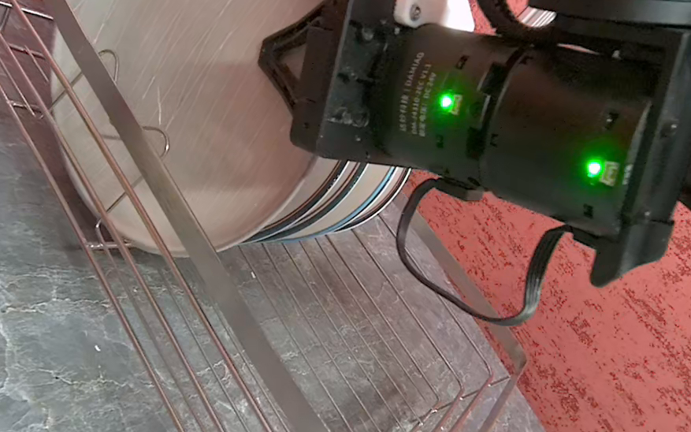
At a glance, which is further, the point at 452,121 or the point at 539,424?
the point at 539,424

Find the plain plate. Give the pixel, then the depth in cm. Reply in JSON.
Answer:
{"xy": [192, 57], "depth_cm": 33.1}

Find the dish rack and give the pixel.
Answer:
(257, 368)

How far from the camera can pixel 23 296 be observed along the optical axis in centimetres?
28.9

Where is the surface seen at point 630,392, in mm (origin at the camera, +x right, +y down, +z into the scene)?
(396, 228, 731)

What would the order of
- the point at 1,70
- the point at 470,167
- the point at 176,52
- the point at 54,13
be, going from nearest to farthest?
the point at 470,167 → the point at 54,13 → the point at 176,52 → the point at 1,70

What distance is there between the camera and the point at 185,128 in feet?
1.07

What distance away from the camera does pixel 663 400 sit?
70.6 centimetres

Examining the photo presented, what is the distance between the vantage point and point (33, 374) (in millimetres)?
264

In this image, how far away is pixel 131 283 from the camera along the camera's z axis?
350 mm

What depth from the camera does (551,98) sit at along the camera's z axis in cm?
16.7

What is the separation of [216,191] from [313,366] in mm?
181

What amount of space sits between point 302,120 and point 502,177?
83 millimetres

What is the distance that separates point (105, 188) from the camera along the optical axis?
0.32m

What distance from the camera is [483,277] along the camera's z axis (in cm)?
88.4

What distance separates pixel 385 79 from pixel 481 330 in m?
0.64

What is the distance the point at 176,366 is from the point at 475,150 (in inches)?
9.25

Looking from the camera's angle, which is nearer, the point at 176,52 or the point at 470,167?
the point at 470,167

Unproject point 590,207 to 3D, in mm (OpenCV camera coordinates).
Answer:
(76, -2, 164)
